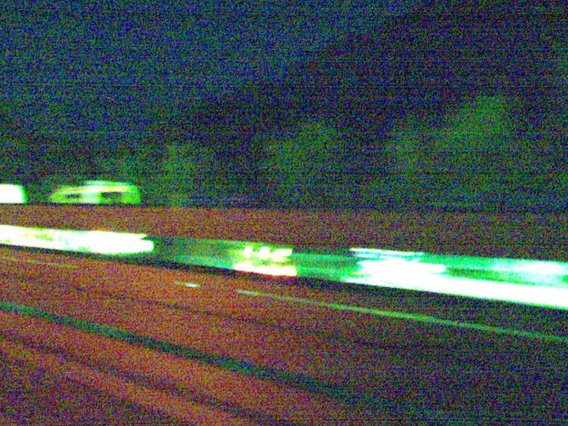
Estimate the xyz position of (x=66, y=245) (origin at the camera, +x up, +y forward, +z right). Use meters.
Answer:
(-0.27, 6.81, -1.88)

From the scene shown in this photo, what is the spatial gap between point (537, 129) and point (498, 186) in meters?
3.29

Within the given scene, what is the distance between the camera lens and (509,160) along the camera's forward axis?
31529 mm

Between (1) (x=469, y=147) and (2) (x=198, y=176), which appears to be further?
(2) (x=198, y=176)

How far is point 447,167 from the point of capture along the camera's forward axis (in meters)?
32.5

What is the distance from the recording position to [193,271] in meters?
10.8

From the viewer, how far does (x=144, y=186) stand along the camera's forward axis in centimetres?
5510

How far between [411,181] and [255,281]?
77.8ft

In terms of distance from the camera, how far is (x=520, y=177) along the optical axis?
2893cm

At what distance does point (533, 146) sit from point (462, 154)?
3891mm

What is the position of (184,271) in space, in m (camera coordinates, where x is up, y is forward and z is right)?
(-0.80, 10.95, -1.39)

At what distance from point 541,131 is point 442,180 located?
4848mm

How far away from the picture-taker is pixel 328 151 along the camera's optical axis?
128ft

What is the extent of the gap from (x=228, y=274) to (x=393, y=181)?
84.7 feet

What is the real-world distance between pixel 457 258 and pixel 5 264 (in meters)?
14.8

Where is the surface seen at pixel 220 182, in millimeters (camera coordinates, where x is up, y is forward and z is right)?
(1917, 47731, -3863)

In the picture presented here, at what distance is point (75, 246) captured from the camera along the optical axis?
6.83m

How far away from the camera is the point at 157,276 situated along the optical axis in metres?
11.1

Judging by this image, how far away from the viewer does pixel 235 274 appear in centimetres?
1118
